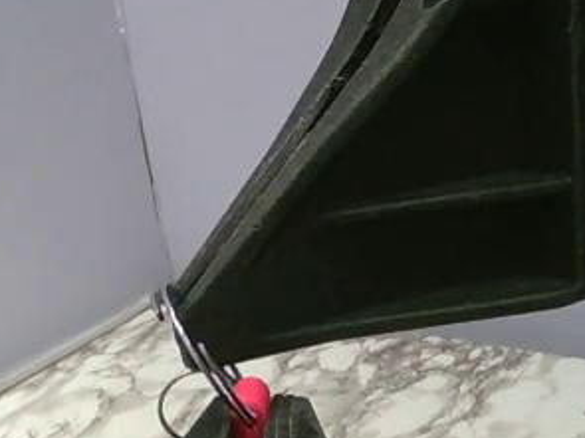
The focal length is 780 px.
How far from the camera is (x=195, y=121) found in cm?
89.8

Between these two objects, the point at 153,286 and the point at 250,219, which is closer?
the point at 250,219

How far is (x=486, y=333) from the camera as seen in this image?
75.2 cm

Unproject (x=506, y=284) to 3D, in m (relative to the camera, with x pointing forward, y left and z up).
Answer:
(0.158, -0.043, -0.013)

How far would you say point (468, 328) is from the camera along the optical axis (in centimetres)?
76.0

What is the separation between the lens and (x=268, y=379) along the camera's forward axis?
0.701m

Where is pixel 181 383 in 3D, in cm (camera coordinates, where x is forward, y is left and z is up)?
(71.3, 10.4, -15.4)

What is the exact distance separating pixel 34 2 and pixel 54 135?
0.131 m

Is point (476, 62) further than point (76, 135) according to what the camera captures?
No

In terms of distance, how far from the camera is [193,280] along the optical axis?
0.148m

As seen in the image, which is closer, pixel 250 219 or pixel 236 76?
pixel 250 219

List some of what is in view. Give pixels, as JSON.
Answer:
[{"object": "keyring", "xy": [191, 351]}]

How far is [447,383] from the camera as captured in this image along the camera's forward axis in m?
0.659

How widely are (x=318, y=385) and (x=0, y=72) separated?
0.433 metres

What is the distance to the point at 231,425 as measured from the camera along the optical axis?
129mm

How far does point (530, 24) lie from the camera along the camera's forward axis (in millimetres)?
149

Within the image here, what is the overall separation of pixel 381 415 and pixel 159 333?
30.4 cm

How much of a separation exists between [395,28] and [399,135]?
19mm
